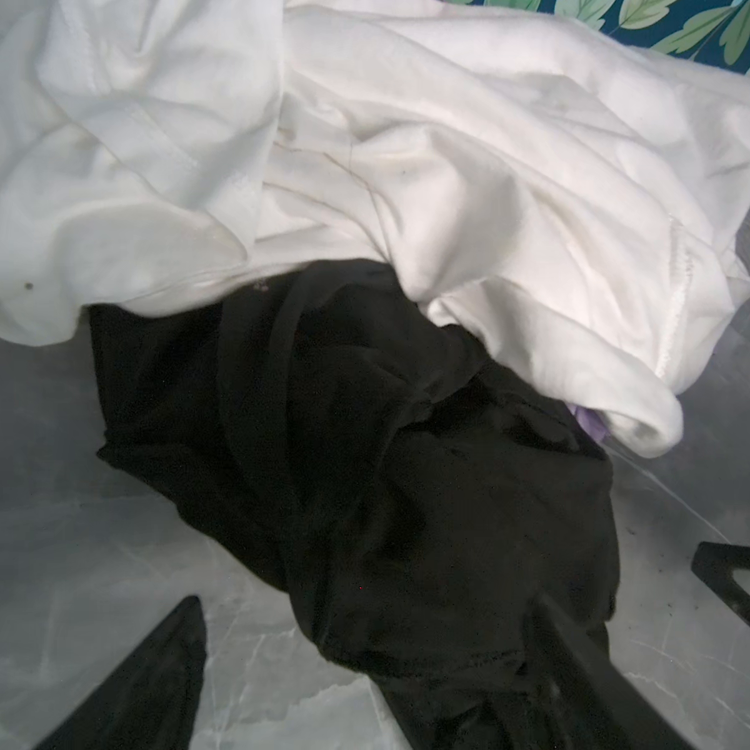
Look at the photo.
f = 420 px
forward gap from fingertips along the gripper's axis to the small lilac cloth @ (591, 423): 0.078 metres
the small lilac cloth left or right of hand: Right
